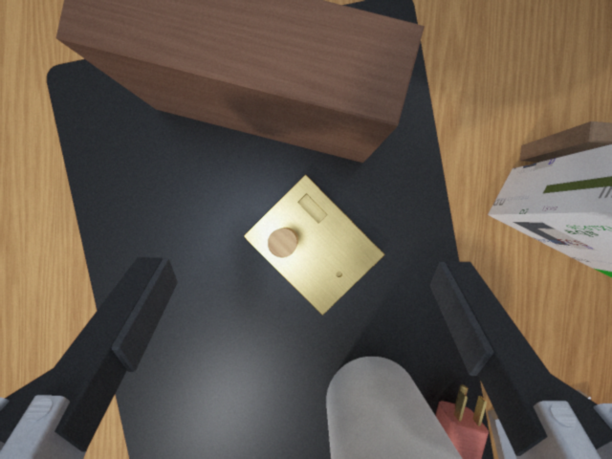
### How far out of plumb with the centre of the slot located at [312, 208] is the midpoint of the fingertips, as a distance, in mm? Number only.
27

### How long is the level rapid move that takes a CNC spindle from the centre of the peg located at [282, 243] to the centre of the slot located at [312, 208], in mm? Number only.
28

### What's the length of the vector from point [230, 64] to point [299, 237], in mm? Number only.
107

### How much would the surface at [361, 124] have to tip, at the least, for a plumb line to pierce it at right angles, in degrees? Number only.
90

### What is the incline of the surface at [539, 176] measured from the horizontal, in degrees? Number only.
90

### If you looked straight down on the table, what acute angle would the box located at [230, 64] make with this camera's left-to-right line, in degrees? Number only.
15

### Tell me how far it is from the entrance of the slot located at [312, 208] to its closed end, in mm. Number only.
9

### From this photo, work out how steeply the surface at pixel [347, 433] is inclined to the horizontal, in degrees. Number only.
90

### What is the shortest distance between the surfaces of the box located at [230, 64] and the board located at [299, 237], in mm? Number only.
19

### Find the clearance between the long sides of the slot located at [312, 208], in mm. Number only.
9

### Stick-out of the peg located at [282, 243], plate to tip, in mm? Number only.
22

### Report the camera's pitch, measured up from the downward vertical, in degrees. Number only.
2

